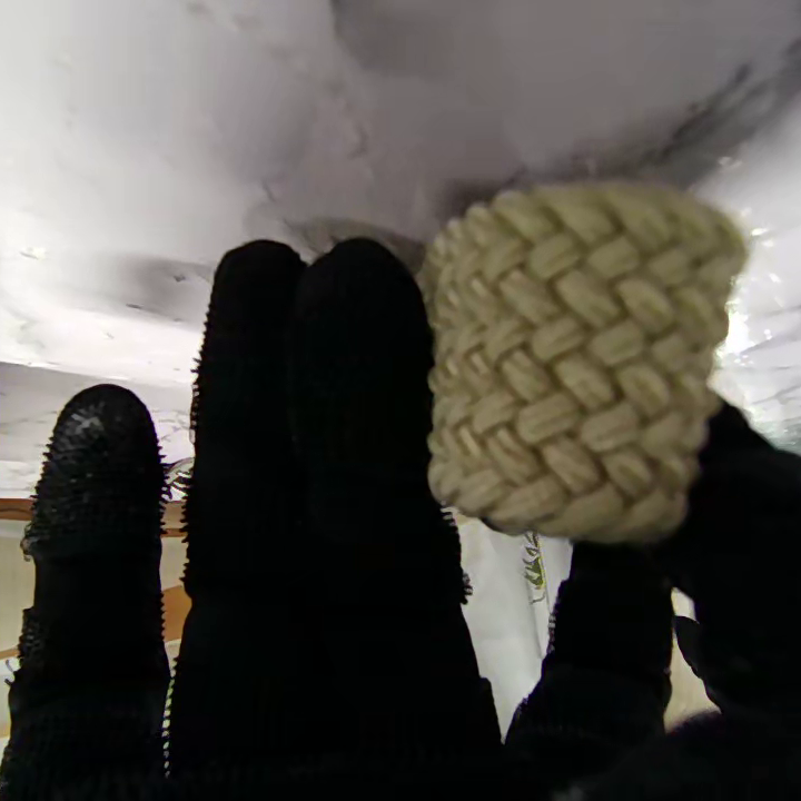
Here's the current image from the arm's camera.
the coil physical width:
3.3 centimeters
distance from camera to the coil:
6.8 centimeters
